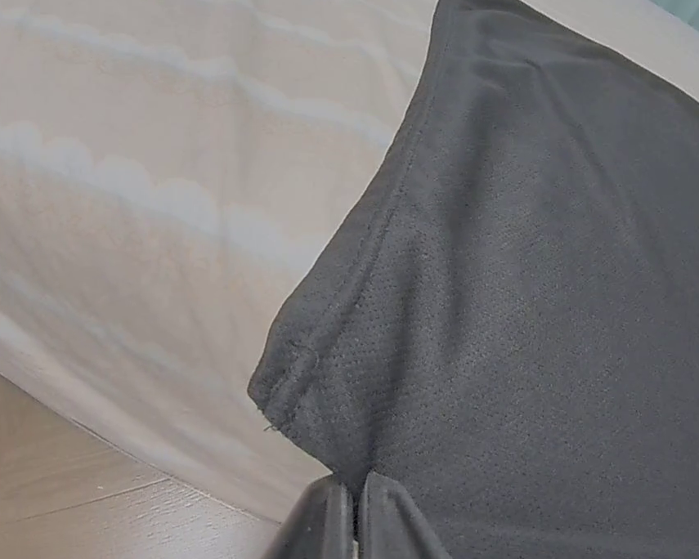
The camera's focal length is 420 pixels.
Which of the point at [56, 435] or the point at [227, 33] is the shorter distance from the camera? The point at [227, 33].
What is the Euclidean distance between the point at [227, 33] and the point at [155, 6]? I need it in centimetres. ~5.7 cm.
Which of these two is further from the camera: the point at [310, 386], the point at [394, 136]? The point at [394, 136].
What distance is there between the point at [56, 435] and the point at [310, 386]? I need it in centimetres. ~50.7 cm.
How far is the point at [394, 136] to the point at [329, 91]? I need it in centimetres. ~4.3 cm.
